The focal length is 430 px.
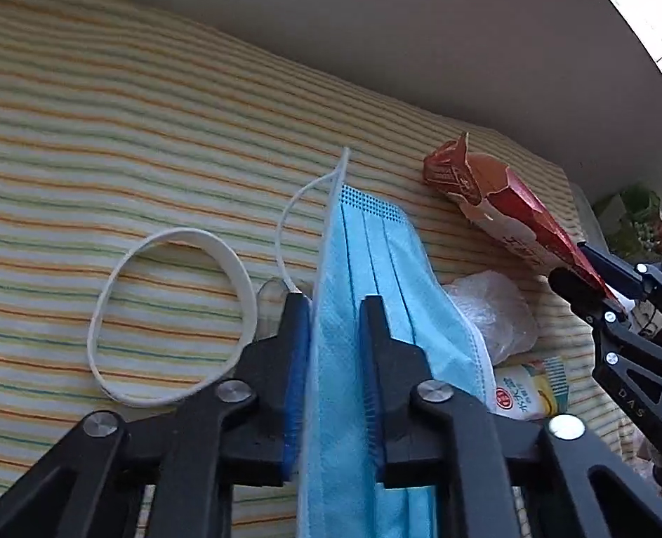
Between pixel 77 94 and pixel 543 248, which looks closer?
pixel 77 94

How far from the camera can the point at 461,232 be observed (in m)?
0.28

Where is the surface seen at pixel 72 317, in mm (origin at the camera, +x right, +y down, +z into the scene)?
(-92, 21, 136)

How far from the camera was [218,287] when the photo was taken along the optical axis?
0.567 ft

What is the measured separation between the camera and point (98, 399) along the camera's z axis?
13.1 centimetres

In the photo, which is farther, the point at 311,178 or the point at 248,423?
the point at 311,178

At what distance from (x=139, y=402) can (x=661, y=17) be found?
195.7 cm

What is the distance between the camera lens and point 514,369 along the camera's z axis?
238 mm

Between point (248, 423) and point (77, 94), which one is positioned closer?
point (248, 423)

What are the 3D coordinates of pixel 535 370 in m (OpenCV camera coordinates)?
(0.128, 0.068, 0.248)

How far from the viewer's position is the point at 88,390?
13.0 cm

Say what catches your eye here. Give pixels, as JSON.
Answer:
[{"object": "blue face mask", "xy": [407, 305]}, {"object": "white elastic ring", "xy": [172, 312]}]

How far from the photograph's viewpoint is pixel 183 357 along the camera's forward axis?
0.15 metres

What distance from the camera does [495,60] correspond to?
12.06 inches

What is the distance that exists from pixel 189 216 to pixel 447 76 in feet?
0.81

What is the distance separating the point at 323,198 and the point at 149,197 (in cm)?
9.1

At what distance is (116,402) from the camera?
134 mm

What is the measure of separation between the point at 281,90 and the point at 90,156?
123 millimetres
